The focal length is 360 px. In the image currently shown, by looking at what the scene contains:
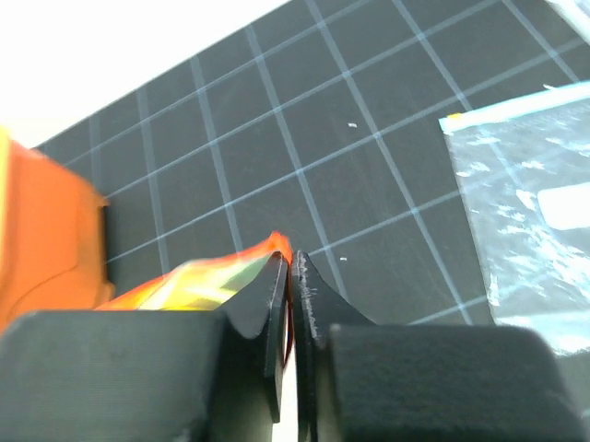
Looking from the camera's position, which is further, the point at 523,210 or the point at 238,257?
the point at 238,257

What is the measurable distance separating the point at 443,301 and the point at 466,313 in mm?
22

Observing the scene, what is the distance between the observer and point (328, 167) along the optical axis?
44.2cm

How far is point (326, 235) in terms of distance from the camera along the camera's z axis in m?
0.41

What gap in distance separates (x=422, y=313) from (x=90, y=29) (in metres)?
0.61

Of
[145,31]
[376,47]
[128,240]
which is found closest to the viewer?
[376,47]

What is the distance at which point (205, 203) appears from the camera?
48.8 centimetres

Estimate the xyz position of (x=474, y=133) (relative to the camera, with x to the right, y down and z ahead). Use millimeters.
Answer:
(195, -95, 394)

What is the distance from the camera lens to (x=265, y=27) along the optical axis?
0.56 metres

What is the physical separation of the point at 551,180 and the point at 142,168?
0.53 meters

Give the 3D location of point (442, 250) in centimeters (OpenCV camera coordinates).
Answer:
(14.9, 3.1, 36.6)

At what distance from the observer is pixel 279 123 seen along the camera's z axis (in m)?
0.49

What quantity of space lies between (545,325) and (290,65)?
1.442 feet

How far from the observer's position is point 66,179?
0.48 meters

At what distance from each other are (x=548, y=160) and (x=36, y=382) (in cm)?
43.5

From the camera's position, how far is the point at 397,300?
0.36 metres

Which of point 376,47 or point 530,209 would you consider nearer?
point 530,209

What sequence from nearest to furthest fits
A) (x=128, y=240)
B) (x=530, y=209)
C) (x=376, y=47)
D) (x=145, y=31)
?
(x=530, y=209)
(x=376, y=47)
(x=128, y=240)
(x=145, y=31)

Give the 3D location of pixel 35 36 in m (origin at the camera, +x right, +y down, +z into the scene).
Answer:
(-0.385, -0.272, 0.528)

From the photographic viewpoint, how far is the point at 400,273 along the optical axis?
373mm

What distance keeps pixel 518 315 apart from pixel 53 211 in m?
0.52

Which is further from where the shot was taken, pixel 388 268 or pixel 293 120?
pixel 293 120

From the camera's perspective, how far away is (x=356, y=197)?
41.7cm
